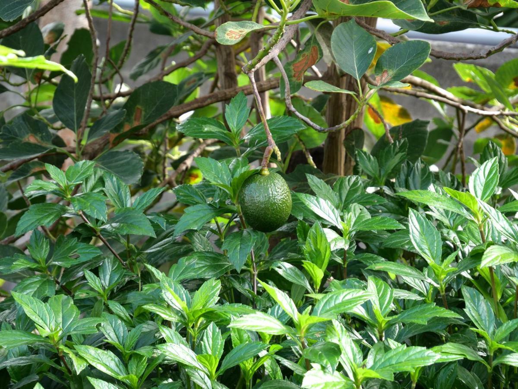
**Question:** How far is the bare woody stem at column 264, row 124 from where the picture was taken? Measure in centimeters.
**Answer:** 115.5 cm

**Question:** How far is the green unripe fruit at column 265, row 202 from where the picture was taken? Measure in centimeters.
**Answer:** 112.4 cm

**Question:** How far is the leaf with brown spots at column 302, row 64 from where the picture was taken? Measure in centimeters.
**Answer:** 142.3 cm

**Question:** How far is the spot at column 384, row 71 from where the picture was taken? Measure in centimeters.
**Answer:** 130.4 cm

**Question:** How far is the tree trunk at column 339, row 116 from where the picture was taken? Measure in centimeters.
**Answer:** 172.0 cm

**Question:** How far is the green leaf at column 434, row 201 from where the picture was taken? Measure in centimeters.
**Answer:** 107.7 cm

